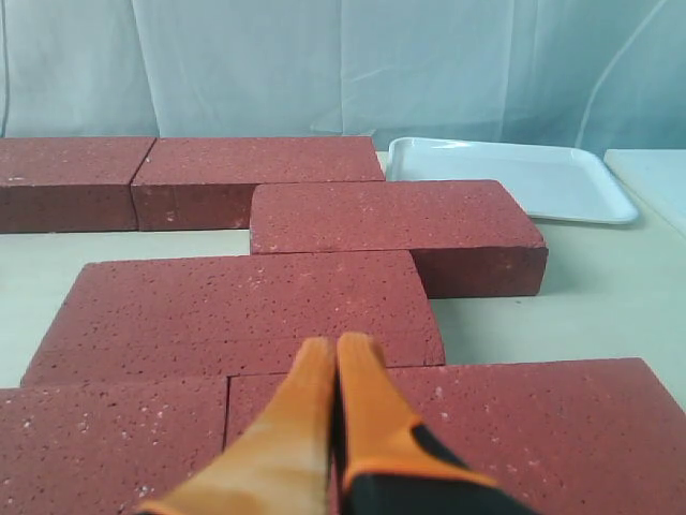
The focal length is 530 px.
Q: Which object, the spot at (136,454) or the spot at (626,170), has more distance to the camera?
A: The spot at (626,170)
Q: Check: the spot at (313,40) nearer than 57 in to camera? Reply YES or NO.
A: YES
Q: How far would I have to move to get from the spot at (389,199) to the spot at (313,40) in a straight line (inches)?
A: 10.9 in
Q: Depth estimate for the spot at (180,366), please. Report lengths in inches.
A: 11.9 in
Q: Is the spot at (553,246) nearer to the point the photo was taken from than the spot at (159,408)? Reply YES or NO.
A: NO
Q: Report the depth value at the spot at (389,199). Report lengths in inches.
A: 18.7 in
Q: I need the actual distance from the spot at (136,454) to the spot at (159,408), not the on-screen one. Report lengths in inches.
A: 1.0 in
